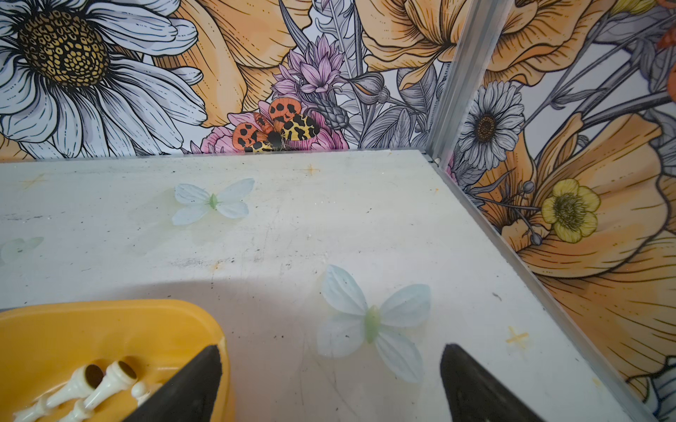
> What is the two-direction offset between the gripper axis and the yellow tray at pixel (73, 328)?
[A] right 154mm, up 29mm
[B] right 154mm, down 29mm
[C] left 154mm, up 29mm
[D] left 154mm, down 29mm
D
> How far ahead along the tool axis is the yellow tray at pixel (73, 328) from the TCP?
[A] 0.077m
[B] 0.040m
B
